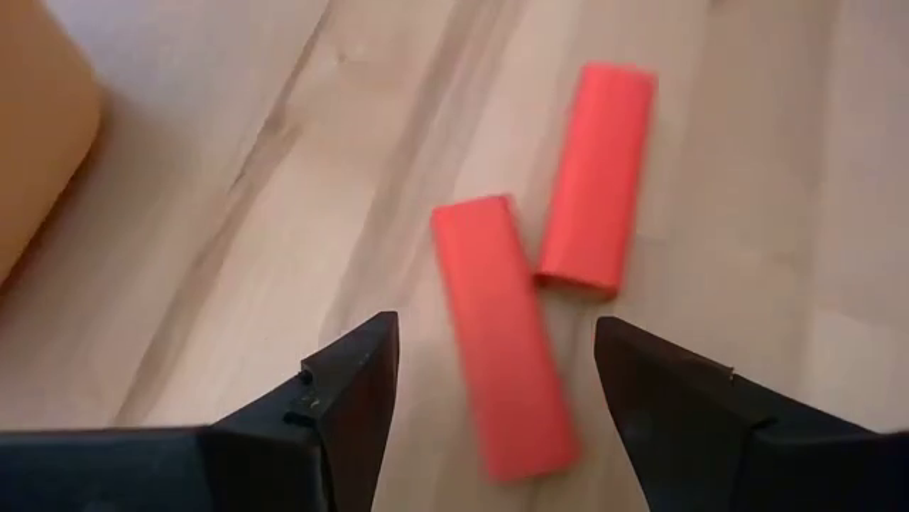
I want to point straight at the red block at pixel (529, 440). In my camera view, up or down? down
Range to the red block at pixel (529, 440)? about 118 mm
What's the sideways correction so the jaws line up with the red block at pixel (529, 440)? right: 8 mm
